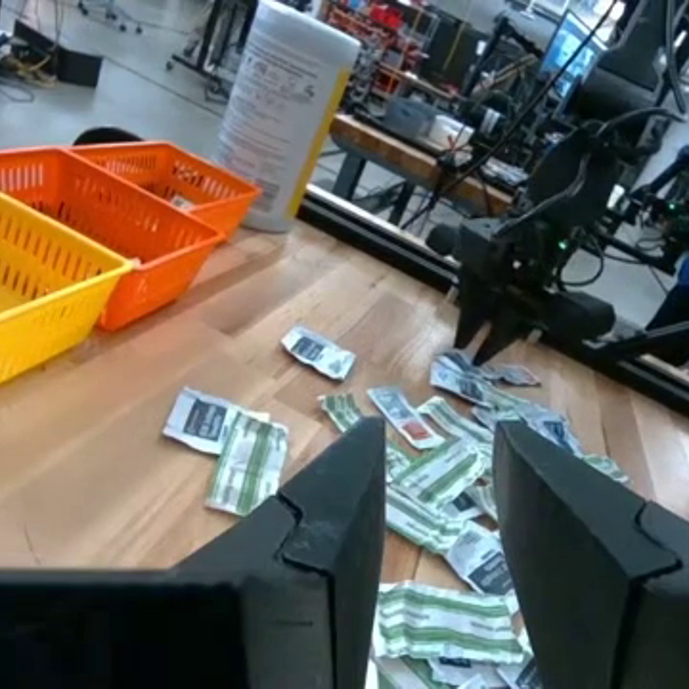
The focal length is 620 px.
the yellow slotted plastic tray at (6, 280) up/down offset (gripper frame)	Down by 3.3 centimetres
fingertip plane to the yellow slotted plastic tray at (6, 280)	27.4 centimetres
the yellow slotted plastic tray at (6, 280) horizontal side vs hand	Left
